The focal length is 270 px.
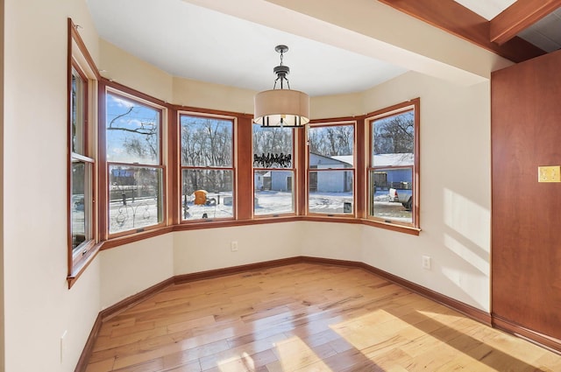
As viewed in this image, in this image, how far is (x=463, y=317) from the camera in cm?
252

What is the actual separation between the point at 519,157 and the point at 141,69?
12.0ft

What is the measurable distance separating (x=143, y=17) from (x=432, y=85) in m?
2.87

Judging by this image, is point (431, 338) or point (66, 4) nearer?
point (66, 4)

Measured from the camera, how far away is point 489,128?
7.78 ft

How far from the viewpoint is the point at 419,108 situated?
9.98 ft

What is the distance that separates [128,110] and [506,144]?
3.57 meters

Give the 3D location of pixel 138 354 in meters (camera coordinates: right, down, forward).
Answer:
(-1.06, 1.27, 1.99)

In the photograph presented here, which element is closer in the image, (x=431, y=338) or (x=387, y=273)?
(x=431, y=338)

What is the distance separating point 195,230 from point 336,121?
8.28 ft

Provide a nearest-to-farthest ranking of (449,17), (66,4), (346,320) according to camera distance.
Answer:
(66,4)
(449,17)
(346,320)

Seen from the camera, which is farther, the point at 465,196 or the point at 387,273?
the point at 387,273

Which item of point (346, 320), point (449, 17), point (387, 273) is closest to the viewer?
point (449, 17)

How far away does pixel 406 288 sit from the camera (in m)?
3.19

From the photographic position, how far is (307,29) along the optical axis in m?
1.66

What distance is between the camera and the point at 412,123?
3.21 m

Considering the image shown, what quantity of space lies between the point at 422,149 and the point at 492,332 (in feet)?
6.08

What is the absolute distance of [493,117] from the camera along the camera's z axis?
2340 mm

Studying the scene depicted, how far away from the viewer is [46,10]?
4.37 feet

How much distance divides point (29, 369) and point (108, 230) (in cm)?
158

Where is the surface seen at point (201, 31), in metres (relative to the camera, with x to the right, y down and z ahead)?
(-0.70, -1.35, 2.33)

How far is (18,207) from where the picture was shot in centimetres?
107

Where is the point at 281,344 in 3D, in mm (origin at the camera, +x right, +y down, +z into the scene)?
(10, 1265, 2113)
